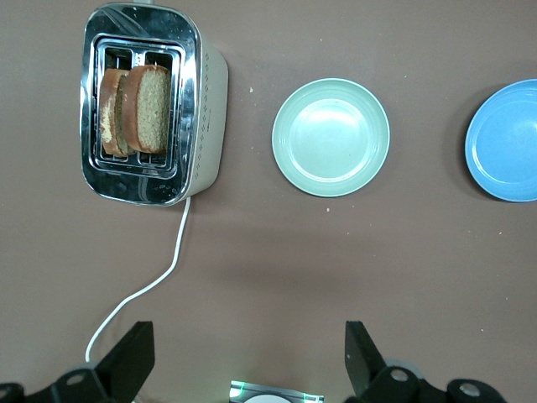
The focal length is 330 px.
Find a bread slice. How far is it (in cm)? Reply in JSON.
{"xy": [146, 94], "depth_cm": 38.3}
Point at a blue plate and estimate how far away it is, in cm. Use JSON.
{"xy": [500, 150], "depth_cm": 54.6}
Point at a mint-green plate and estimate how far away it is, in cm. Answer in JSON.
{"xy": [331, 130], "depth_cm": 56.7}
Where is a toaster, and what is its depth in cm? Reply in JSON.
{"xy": [127, 35], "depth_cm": 39.5}
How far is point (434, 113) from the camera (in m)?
0.55
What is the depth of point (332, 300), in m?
0.63
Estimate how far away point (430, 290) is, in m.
0.61
